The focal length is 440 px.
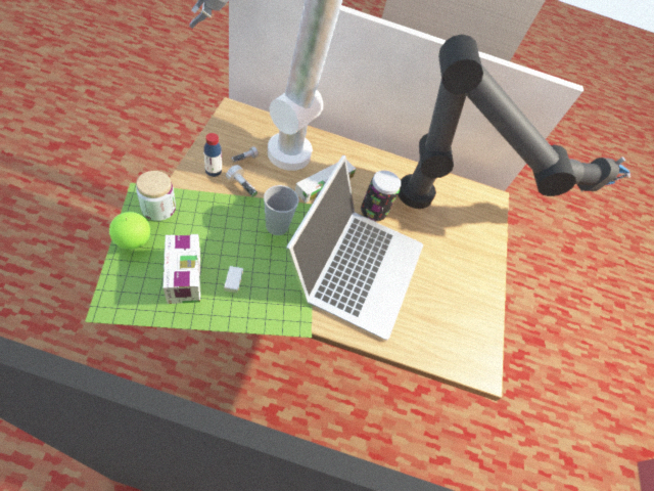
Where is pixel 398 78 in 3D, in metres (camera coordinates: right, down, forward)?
(0.195, -0.458, 1.213)

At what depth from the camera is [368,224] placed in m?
1.159

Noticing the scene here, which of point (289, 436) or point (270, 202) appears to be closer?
point (289, 436)

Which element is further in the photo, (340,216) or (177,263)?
(340,216)

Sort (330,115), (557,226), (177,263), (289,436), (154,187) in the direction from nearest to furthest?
(289,436) → (177,263) → (154,187) → (330,115) → (557,226)

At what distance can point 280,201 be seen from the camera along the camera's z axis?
108.6 cm

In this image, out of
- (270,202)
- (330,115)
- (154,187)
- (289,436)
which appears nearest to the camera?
(289,436)

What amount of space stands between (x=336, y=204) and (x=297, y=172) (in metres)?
0.239

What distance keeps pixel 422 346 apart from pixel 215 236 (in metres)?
0.551

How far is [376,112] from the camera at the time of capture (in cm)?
131.6

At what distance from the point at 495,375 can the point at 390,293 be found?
0.296 meters

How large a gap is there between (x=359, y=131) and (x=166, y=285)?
0.787m

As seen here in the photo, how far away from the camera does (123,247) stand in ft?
3.183

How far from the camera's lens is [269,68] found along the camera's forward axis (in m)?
1.296

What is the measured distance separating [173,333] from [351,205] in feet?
3.697

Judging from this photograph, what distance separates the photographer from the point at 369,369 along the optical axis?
194.2 cm

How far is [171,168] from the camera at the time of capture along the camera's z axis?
2.359 m

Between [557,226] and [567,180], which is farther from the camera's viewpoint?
[557,226]

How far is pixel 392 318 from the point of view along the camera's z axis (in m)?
1.020

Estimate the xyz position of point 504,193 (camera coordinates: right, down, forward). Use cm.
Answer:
(53.7, -15.6, 134.2)

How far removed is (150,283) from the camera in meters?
0.970

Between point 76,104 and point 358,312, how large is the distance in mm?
2290

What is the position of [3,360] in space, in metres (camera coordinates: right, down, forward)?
(-0.272, 0.097, 0.373)
